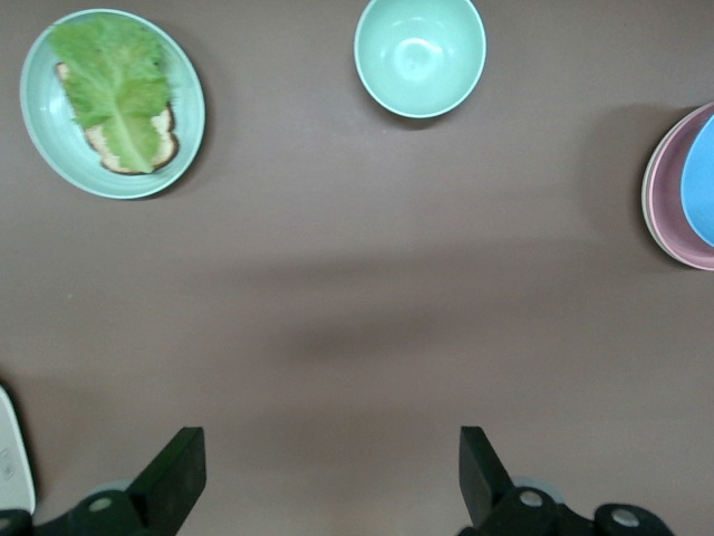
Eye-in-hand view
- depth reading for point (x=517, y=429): 0.585 meters.
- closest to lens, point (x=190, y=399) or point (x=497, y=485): Point (x=497, y=485).
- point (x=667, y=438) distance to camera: 0.588 meters.
